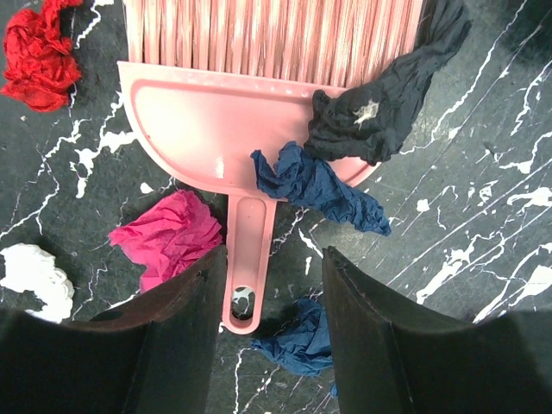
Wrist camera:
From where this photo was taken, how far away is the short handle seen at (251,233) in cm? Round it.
17 cm.
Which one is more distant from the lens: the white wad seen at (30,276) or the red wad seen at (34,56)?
The white wad.
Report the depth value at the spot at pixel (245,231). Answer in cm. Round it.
17 cm.
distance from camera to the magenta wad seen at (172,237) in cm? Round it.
17 cm.
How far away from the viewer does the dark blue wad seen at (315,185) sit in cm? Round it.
13 cm.
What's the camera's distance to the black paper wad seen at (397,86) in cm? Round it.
13 cm.
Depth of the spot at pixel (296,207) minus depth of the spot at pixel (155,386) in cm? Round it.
11 cm.
